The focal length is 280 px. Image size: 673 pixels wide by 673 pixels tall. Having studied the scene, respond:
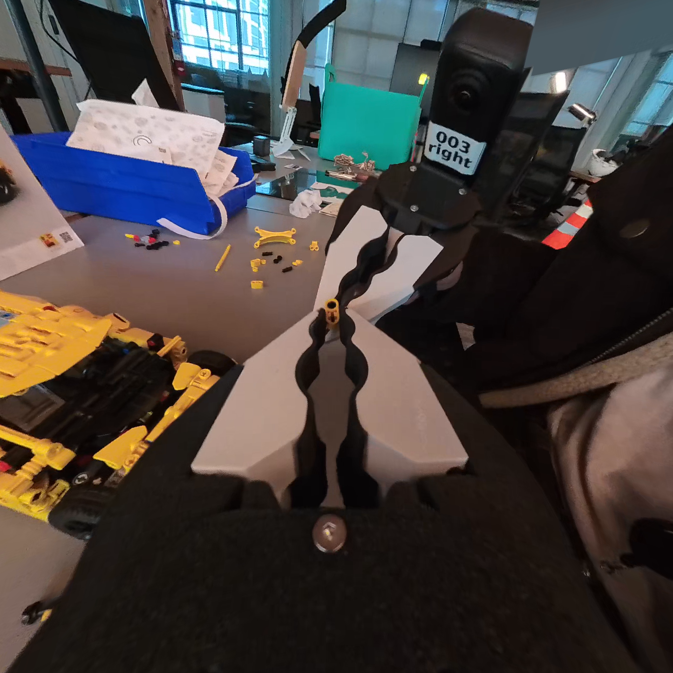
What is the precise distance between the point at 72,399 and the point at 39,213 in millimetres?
342

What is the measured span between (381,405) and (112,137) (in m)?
0.67

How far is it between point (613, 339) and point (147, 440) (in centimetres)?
33.3

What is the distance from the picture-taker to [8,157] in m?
0.33

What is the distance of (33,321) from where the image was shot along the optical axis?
177 millimetres

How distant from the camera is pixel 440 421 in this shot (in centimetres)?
7.5

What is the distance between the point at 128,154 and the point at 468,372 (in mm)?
627

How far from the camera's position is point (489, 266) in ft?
0.98

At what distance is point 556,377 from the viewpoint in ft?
0.85

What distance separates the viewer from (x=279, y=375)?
9.0 cm

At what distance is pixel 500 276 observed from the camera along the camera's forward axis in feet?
0.99

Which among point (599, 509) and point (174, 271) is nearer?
point (599, 509)

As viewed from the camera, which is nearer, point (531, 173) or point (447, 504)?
point (447, 504)

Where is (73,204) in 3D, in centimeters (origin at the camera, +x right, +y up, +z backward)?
(-43.9, 22.1, -47.2)

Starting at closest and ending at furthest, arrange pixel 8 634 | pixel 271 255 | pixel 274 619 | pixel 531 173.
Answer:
pixel 274 619, pixel 8 634, pixel 271 255, pixel 531 173

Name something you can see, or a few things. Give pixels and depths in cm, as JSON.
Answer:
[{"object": "blue bin", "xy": [127, 185], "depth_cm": 43.5}, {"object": "grey table", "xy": [164, 287], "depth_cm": 34.7}]

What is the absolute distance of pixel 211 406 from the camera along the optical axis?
7.9 cm

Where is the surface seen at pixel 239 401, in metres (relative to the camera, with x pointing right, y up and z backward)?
(-0.028, -0.019, -0.081)
